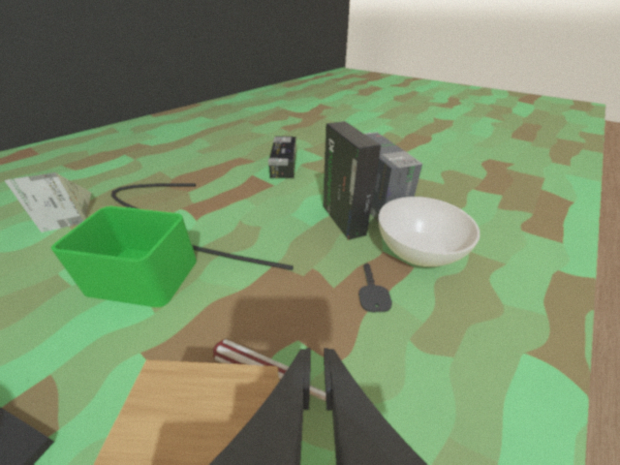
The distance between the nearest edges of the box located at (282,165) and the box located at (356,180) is 0.083m.
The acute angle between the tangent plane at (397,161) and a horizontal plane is 0°.
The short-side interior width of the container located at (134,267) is 0.058m.
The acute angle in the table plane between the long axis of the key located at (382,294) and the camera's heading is 2°.
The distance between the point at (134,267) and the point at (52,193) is 0.180m.
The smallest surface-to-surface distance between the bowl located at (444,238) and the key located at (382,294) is 0.025m.
